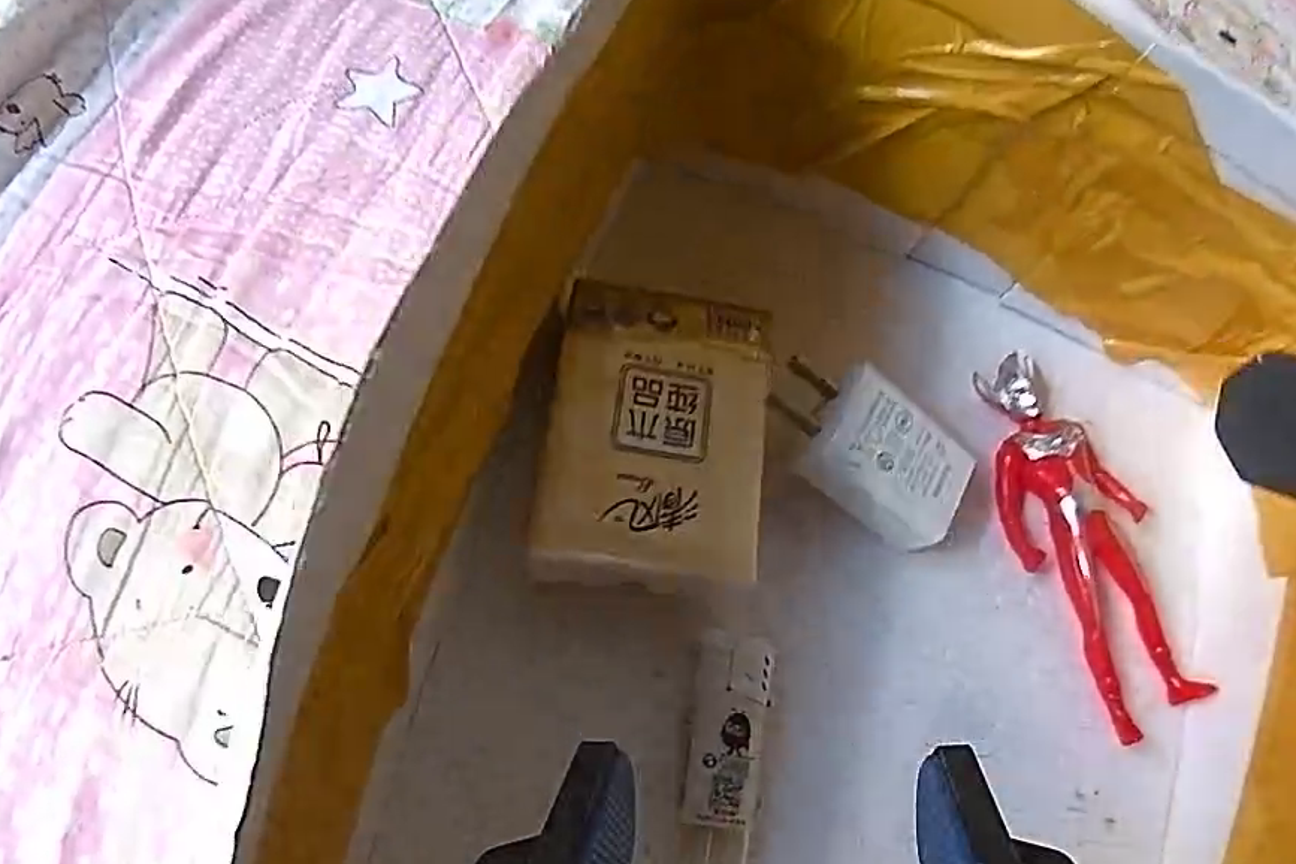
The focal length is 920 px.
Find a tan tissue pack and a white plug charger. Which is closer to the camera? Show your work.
Tan tissue pack: at (655, 461), depth ≈ 21.6 cm
White plug charger: at (875, 456), depth ≈ 23.9 cm
Depths: 21.6 < 23.9
Answer: tan tissue pack
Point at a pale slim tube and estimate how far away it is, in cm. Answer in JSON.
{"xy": [722, 804], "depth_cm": 22.0}
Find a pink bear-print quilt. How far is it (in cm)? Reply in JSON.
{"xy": [27, 356], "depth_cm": 20.0}
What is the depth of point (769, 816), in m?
0.23
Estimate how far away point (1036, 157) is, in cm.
23.0
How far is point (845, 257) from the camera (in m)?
0.28
